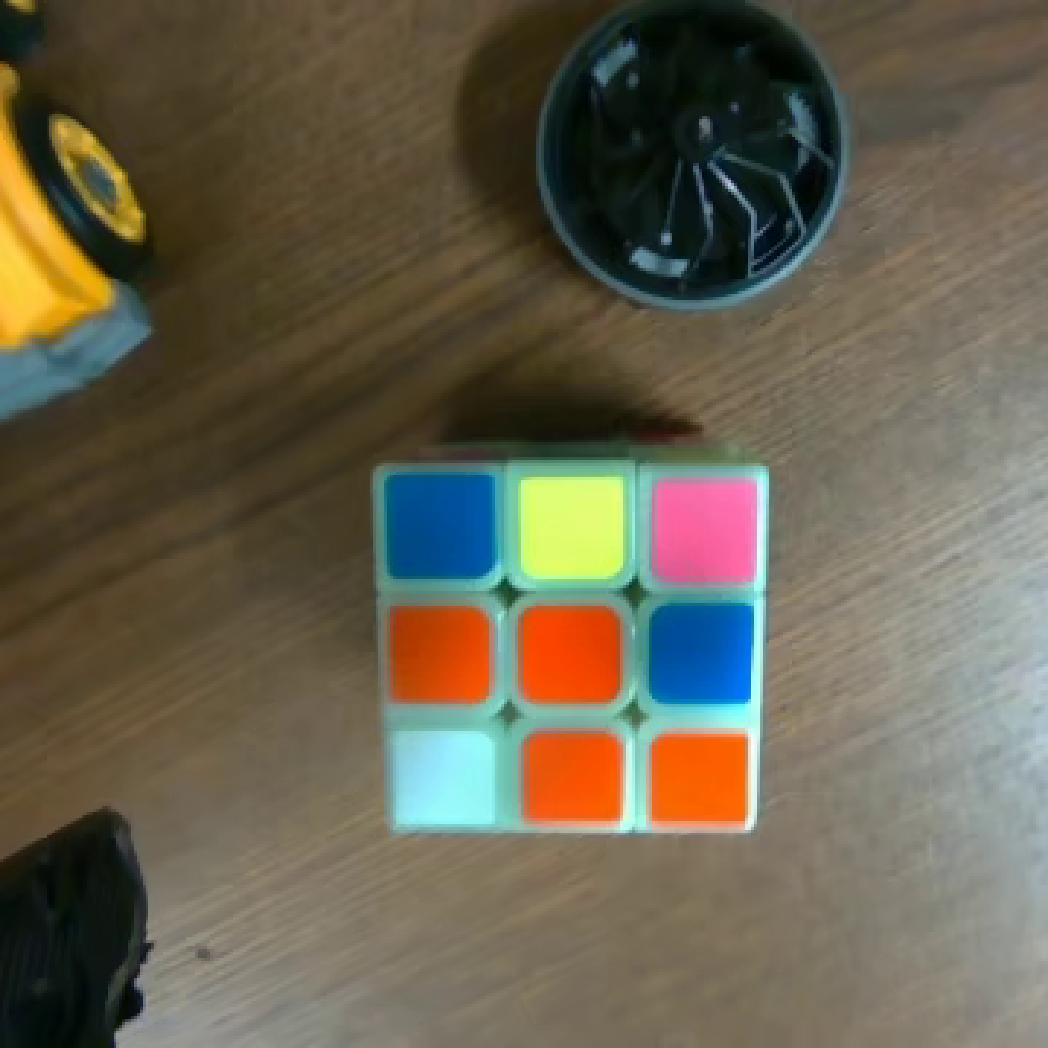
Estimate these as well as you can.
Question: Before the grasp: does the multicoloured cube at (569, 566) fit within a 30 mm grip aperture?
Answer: no

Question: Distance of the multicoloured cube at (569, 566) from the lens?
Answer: 0.134 m from the camera.

